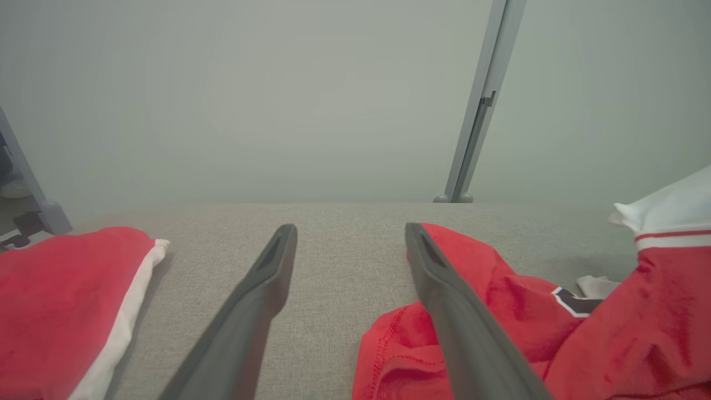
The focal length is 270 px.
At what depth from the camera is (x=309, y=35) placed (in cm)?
51.1

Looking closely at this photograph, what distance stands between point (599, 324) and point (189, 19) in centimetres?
68.1

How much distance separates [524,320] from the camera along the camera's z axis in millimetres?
185

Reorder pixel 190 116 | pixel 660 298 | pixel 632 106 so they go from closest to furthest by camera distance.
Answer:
pixel 660 298, pixel 190 116, pixel 632 106

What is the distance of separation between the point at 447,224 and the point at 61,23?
724mm

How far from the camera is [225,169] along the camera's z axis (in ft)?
2.03

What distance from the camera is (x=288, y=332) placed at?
0.20 meters

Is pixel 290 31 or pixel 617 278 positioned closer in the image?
pixel 617 278

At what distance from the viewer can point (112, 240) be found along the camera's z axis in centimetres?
24.8

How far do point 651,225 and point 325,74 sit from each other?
536mm

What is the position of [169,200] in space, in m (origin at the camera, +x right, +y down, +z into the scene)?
(-0.436, -0.026, 0.633)

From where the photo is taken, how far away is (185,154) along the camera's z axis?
1.930 feet

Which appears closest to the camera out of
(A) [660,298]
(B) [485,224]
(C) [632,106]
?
(A) [660,298]

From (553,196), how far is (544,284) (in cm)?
71.1

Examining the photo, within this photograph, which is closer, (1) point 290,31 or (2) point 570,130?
(1) point 290,31

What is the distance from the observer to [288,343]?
0.20 meters

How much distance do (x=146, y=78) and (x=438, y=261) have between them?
0.65 m

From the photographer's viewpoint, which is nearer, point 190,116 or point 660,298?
point 660,298

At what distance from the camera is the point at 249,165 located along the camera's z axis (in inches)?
24.47

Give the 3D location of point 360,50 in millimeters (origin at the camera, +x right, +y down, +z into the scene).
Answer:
(10, -317, 534)

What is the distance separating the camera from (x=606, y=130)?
27.06 inches

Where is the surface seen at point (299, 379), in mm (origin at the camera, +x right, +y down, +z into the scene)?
(-36, 110, 176)

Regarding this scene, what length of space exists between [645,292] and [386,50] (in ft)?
1.77
